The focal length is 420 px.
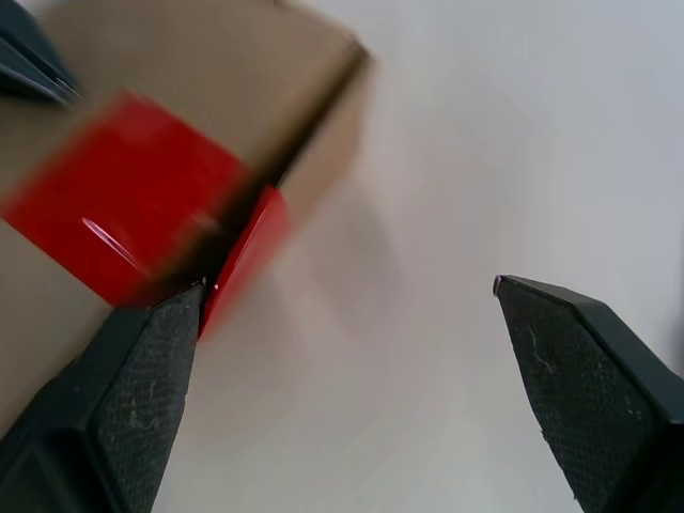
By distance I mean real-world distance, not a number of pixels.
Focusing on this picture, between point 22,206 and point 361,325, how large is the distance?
10.2 cm

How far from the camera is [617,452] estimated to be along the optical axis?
2.42 inches

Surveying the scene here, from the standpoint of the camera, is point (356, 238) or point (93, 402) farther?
point (356, 238)

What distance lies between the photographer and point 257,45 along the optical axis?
0.116 m

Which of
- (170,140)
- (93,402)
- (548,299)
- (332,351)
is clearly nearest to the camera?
(93,402)

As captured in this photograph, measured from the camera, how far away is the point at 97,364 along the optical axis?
6.1cm

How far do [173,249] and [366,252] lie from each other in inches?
2.94

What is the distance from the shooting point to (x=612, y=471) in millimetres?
62

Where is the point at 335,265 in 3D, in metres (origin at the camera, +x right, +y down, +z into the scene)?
(0.000, 0.003, 0.153)

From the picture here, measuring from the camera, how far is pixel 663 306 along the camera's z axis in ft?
0.467

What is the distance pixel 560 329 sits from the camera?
0.075 metres

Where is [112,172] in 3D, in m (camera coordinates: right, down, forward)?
(-0.055, -0.021, 0.103)

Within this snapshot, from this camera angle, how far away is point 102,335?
0.067 metres

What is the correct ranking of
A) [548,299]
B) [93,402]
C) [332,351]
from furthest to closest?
[332,351] → [548,299] → [93,402]

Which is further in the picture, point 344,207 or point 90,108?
point 344,207

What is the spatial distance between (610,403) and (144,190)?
10.4 cm

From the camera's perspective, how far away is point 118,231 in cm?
9.8

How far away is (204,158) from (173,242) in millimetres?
23

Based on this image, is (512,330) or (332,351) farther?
(332,351)

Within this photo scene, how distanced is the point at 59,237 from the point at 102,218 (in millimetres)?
11

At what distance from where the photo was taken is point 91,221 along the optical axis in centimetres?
9.8

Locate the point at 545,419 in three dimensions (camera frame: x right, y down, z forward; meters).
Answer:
(0.040, 0.031, 0.078)
